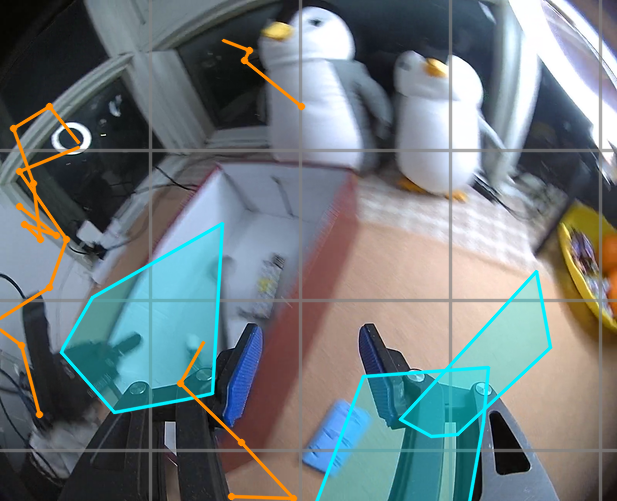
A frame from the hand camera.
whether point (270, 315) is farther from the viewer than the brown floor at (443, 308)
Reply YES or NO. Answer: YES
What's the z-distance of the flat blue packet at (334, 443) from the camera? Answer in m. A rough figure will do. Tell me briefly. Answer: The flat blue packet at (334, 443) sits about 0.18m away.
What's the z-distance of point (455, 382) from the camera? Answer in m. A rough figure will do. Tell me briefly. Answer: Estimated at 0.19m.
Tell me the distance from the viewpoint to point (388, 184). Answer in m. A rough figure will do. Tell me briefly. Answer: It's about 0.34m away.
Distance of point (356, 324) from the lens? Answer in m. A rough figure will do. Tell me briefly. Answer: I'd say 0.24m.
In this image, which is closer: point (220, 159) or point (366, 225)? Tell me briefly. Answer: Point (366, 225) is closer.
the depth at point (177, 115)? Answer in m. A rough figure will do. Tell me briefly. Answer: Estimated at 0.45m.
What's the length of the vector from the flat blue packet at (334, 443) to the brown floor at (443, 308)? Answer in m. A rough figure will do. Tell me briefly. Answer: It's about 0.18m.
